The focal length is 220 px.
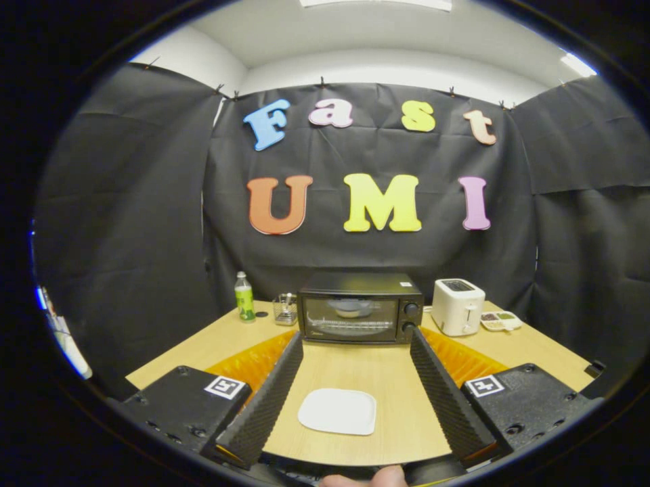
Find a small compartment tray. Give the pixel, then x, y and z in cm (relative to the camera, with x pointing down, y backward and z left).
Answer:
[501, 320], at (30.0, -52.6, -58.5)

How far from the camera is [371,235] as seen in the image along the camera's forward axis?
0.943 m

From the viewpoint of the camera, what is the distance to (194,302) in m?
0.899

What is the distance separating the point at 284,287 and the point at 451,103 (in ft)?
4.901

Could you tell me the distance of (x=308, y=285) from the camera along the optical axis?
60.9 cm

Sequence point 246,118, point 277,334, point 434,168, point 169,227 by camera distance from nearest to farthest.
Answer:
point 277,334 → point 169,227 → point 434,168 → point 246,118

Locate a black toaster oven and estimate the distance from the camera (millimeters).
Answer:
[359,308], 499 millimeters

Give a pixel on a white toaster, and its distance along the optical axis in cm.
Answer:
(457, 306), 51.6 cm

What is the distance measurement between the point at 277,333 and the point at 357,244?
1.747ft

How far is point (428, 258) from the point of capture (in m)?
0.891

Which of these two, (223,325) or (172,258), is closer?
(223,325)

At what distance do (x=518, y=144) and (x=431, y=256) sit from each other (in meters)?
0.981

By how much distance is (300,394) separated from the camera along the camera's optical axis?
360 mm

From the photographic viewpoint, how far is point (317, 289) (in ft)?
1.867

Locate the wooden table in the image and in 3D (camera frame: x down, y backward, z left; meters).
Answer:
(358, 379), at (0.352, -0.409, -0.064)

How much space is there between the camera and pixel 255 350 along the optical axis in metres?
0.113

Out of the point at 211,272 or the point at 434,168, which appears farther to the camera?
the point at 211,272

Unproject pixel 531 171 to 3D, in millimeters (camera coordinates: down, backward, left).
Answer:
(-492, -755, -1109)

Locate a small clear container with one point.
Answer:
(285, 309)

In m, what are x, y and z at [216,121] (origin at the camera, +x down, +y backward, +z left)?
(-0.804, -0.974, 0.661)

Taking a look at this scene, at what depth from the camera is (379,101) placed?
94.4 centimetres

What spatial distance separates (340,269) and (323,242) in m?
0.153

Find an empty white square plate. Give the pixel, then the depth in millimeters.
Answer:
(338, 410), 301 millimeters
